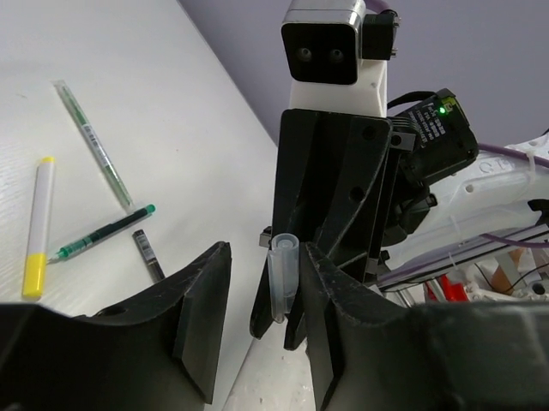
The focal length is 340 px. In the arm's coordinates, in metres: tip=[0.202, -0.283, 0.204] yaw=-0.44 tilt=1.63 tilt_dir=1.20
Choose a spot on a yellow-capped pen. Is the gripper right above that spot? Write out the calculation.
Yellow-capped pen: at (37, 260)
Spot straight below the gripper: (263, 246)
Error right in the picture ≈ -0.047 m
Error up in the picture ≈ 0.054 m (measured in the arm's xy plane; from this camera angle, the point appears below the landing spot)
Picture right, in the arm's axes = (cos(yaw), sin(yaw)) = (cos(-0.44), sin(-0.44)) = (0.905, -0.426)
Picture up, in the arm's axes = (-sin(yaw), cos(yaw)) = (0.426, 0.905)
Move = error right × picture right + error up × picture up = -0.047 × (0.905, -0.426) + 0.054 × (0.426, 0.905) = (-0.020, 0.069) m
Target = tip + move = (0.202, -0.283) + (-0.020, 0.069) = (0.182, -0.214) m
Distance to move = √((-0.020)² + 0.069²) = 0.072 m
Lined up (within 0.02 m)? 0.072 ≥ 0.02, so no
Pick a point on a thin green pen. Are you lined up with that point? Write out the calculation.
Thin green pen: at (113, 177)
Spot straight below the gripper: (263, 246)
Error right in the picture ≈ -0.026 m
Error up in the picture ≈ 0.169 m
Picture right, in the arm's axes = (cos(yaw), sin(yaw)) = (cos(-0.44), sin(-0.44)) = (0.905, -0.426)
Picture up, in the arm's axes = (-sin(yaw), cos(yaw)) = (0.426, 0.905)
Move = error right × picture right + error up × picture up = -0.026 × (0.905, -0.426) + 0.169 × (0.426, 0.905) = (0.048, 0.164) m
Target = tip + move = (0.202, -0.283) + (0.048, 0.164) = (0.250, -0.119) m
Distance to move = √(0.048² + 0.164²) = 0.171 m
Lined up (within 0.02 m)? 0.171 ≥ 0.02, so no
